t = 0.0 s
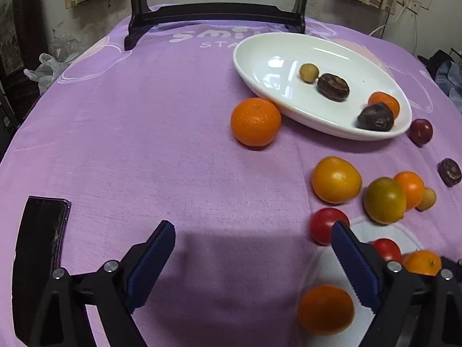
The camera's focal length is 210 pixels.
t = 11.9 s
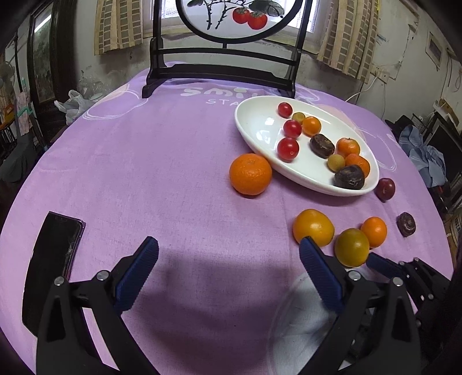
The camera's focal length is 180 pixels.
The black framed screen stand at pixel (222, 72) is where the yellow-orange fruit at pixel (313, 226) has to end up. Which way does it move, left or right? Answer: left
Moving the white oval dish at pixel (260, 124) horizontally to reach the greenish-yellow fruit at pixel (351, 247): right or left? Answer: right
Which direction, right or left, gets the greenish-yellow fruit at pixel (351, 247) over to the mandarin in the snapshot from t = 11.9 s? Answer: left
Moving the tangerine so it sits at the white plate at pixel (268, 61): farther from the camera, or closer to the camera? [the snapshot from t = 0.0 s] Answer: farther
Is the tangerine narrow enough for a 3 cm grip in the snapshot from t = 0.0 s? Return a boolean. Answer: False
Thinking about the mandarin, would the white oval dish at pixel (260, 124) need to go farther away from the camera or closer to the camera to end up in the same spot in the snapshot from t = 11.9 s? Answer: closer
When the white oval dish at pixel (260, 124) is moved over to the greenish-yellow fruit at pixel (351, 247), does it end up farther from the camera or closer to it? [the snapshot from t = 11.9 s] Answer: closer
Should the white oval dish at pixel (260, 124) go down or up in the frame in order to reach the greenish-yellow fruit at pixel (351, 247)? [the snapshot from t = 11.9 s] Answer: down
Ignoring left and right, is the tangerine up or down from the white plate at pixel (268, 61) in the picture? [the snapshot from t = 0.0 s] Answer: down
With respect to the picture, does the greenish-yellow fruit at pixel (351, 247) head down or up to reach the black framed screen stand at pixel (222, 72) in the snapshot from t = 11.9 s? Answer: up
